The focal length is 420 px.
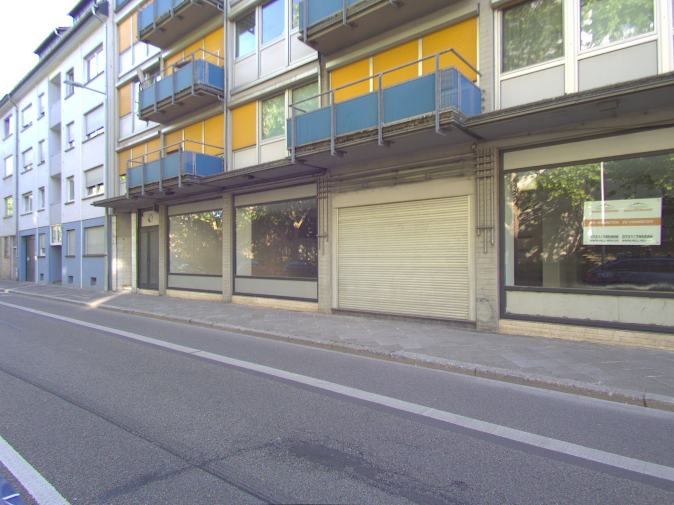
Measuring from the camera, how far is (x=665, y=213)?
6.63 metres

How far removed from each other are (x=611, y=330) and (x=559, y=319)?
2.39 feet

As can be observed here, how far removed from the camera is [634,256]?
18.4 meters

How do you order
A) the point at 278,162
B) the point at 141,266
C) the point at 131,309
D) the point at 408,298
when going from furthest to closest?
the point at 141,266 → the point at 131,309 → the point at 278,162 → the point at 408,298

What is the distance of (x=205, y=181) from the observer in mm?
12073

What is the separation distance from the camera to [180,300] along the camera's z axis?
14.5 meters

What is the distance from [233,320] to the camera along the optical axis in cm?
997

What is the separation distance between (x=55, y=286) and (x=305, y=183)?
1986cm

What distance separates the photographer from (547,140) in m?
7.57

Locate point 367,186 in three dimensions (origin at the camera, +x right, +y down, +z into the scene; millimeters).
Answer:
(698, -1492, 9757)

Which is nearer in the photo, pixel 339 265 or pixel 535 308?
pixel 535 308

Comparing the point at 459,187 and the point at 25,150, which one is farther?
the point at 25,150

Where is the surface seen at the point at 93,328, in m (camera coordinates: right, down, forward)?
(-5.62, 1.70, 9.35)

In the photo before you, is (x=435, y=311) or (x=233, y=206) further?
(x=233, y=206)

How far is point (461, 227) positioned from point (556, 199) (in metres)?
5.26

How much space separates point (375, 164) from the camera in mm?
9623

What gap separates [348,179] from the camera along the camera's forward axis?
10233 millimetres

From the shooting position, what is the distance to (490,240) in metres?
8.04

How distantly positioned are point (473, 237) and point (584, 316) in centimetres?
225

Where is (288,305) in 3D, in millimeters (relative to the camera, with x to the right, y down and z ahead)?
(-1319, 1401, 11389)

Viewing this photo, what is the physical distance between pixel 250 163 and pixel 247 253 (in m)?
2.80

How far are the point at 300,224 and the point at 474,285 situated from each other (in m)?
13.8

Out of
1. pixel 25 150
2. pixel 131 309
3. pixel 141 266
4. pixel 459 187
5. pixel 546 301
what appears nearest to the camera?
pixel 546 301
